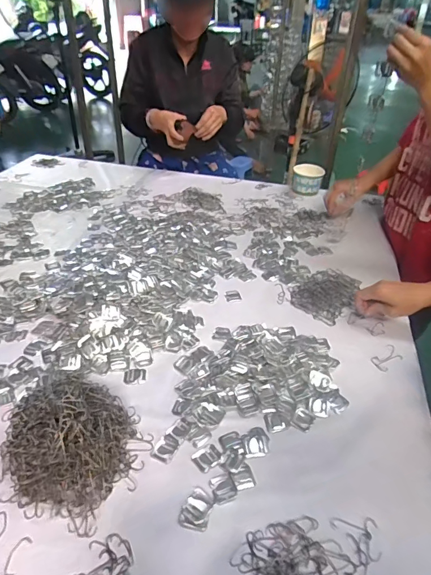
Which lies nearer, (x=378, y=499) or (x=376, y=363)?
(x=378, y=499)

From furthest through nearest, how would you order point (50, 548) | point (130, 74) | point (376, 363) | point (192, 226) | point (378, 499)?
point (130, 74) → point (192, 226) → point (376, 363) → point (378, 499) → point (50, 548)

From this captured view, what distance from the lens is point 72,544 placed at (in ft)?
1.532

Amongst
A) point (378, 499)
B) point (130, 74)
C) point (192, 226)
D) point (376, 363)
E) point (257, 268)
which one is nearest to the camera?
point (378, 499)

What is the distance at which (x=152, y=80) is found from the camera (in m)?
1.402

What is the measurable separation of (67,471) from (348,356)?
1.561 feet

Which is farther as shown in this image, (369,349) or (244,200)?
(244,200)

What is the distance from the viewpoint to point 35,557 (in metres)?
0.457

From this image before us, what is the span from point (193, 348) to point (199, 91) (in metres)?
1.117

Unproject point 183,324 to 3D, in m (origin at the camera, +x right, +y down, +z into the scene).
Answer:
(-0.059, 0.069, 0.758)

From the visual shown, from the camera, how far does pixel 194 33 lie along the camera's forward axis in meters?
1.372

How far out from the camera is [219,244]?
1.014m

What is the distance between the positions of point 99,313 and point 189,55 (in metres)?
1.087

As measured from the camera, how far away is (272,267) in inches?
36.84

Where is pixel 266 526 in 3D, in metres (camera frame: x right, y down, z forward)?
(0.060, 0.285, 0.487)

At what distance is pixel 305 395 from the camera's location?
0.639m

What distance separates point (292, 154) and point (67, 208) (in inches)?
70.86

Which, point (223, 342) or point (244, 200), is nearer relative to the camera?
point (223, 342)

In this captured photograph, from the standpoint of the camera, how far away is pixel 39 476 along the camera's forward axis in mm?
476

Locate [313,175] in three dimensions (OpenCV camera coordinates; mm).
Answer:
(295, -335, 1227)

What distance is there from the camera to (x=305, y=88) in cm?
235.4

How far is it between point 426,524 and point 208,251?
2.179 feet

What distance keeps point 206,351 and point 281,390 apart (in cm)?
15.0
